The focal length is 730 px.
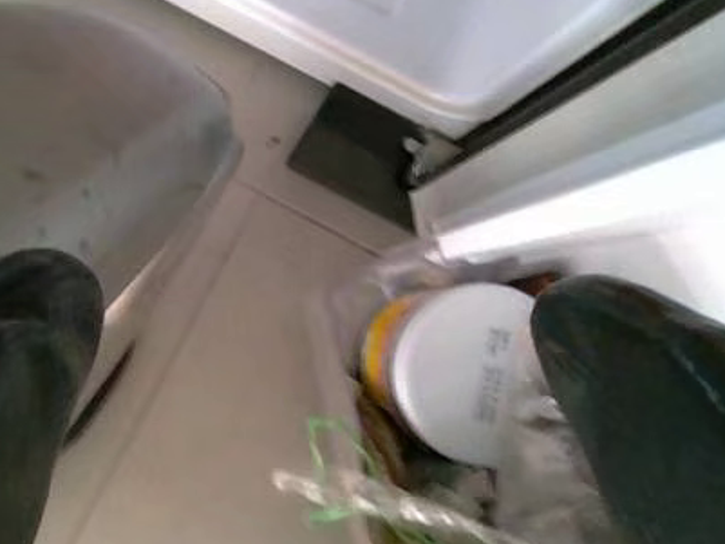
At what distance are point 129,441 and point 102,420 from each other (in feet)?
0.08

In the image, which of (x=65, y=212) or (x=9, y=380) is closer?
(x=9, y=380)

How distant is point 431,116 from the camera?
1.507 feet

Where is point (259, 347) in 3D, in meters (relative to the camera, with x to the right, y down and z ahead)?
(-0.070, 0.052, 0.494)

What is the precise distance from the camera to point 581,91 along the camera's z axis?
0.30 meters

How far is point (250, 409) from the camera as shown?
0.49 meters

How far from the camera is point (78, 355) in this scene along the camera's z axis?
9.1 cm

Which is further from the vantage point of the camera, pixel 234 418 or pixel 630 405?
pixel 234 418

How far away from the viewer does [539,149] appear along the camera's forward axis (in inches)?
11.29

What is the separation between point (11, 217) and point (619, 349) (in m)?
0.08

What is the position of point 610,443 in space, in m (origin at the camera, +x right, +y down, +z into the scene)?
(0.029, 0.020, 0.091)

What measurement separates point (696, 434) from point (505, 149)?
10.24 inches

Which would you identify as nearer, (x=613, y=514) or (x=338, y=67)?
(x=613, y=514)

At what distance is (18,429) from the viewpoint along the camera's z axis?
0.07m

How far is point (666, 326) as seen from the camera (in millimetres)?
81

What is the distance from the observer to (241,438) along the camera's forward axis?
1.609 feet

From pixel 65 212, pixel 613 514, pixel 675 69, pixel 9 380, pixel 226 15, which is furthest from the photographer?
pixel 226 15

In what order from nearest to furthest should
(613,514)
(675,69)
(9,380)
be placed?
(9,380), (613,514), (675,69)

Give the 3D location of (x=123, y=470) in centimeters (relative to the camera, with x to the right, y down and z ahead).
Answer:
(-15.9, 13.3, 47.9)

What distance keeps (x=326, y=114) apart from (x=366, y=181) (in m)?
0.05

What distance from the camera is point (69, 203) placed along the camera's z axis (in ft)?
0.38

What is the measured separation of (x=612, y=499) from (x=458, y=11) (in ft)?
1.26

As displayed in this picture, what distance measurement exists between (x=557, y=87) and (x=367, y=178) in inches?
7.26
